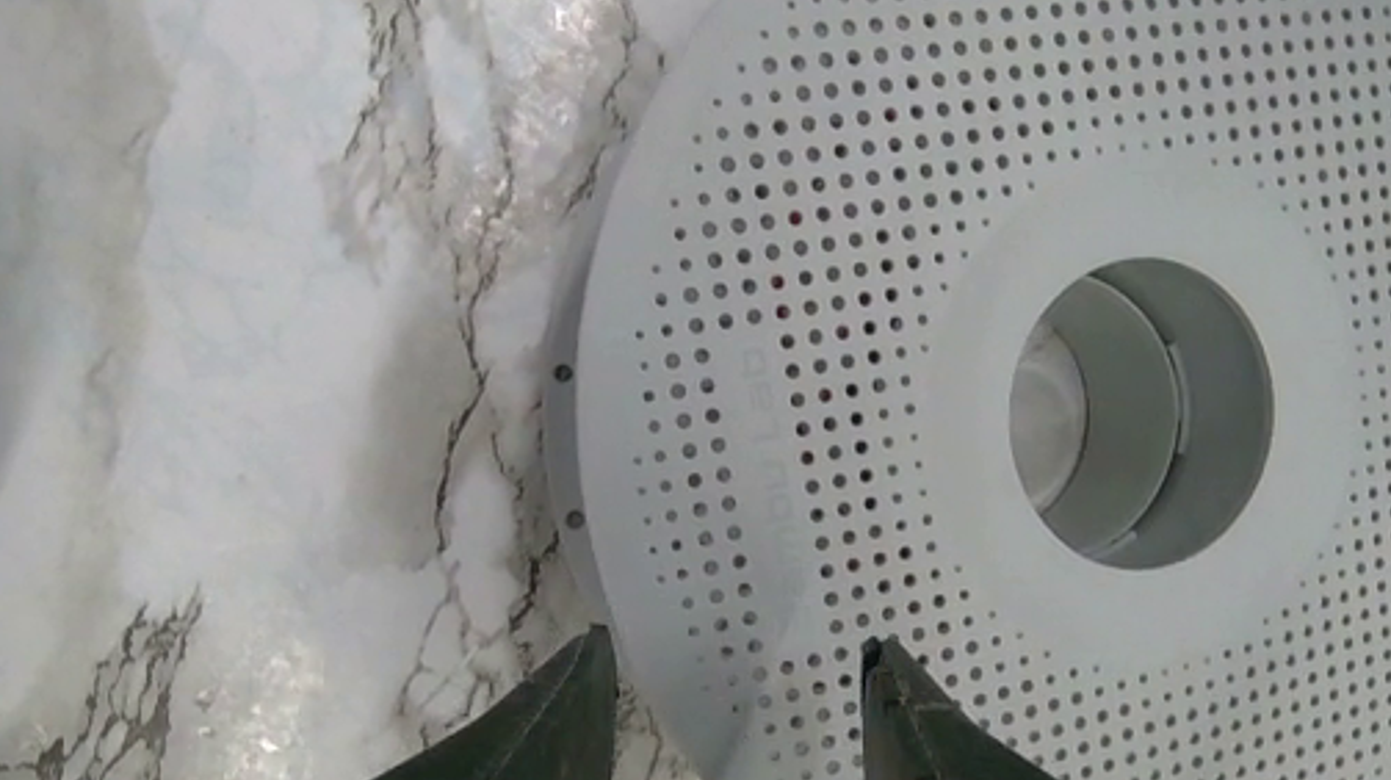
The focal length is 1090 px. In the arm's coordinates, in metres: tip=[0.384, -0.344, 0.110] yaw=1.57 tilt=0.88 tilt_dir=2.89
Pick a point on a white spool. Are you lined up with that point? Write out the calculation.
White spool: at (1154, 76)
Going straight down, the gripper lands at: (705, 646)
Offset right in the image ~ 0.077 m
Offset up in the image ~ 0.094 m
Image right, in the arm's axes = (cos(yaw), sin(yaw)) = (cos(1.57), sin(1.57)) = (0.001, 1.000)
Image up, in the arm's axes = (-sin(yaw), cos(yaw)) = (-1.000, 0.001)
Move = offset right * image right + offset up * image up = 0.077 * (0.001, 1.000) + 0.094 * (-1.000, 0.001) = (-0.094, 0.077) m
New position = tip + move = (0.384, -0.344) + (-0.094, 0.077) = (0.290, -0.267) m
Length of the move = sqrt((-0.094)**2 + 0.077**2) = 0.122 m
Lined up (within 0.02 m)? 0.122 >= 0.02, so no
